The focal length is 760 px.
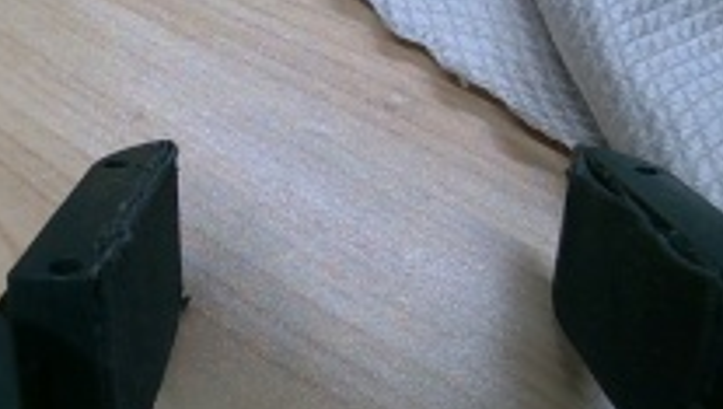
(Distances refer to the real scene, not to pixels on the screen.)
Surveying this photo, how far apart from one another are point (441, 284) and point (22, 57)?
0.078 metres

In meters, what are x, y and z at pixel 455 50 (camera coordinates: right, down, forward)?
(0.016, -0.026, 0.129)

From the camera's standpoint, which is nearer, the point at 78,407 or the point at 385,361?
the point at 78,407

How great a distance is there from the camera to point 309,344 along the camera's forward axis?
0.342 ft

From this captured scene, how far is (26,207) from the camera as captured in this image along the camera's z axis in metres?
0.110

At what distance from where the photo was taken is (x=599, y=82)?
11.6cm

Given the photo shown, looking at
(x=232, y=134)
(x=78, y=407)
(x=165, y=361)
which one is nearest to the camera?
(x=78, y=407)

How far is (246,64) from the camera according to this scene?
12.5 cm

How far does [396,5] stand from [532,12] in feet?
0.078

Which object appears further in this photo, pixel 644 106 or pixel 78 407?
pixel 644 106

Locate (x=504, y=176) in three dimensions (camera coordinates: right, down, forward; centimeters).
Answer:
(2.2, -0.4, 11.9)

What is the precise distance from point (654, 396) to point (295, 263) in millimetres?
52

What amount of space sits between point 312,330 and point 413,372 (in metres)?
0.015

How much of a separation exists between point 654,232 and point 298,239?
5.2 cm

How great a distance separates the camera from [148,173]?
8.3 centimetres

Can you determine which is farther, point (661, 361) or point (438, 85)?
point (438, 85)

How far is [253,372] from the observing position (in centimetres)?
10.2

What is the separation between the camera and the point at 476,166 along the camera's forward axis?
11.9cm

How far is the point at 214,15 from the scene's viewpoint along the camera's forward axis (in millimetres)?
130

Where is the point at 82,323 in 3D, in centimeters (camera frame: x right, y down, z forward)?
(-2.4, 1.0, 6.5)

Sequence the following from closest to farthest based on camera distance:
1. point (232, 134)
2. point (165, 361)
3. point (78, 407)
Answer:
point (78, 407), point (165, 361), point (232, 134)

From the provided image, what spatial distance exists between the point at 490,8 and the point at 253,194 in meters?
0.055

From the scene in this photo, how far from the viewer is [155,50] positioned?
0.125 meters
